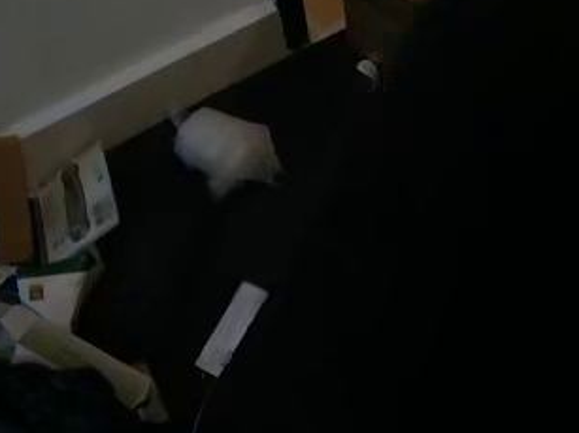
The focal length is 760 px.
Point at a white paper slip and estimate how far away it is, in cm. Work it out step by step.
Location: (212, 352)
Edges: (206, 372), (255, 287)
Span in the image = √((255 - 206)² + (372 - 287)²) = 98 px
Actual span ≈ 9.0 cm
Depth = focal length × actual span / span in the image = 760 × 9.0 / 98 = 69.8 cm
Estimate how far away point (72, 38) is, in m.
0.735
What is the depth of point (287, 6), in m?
0.873
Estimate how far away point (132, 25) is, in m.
0.770
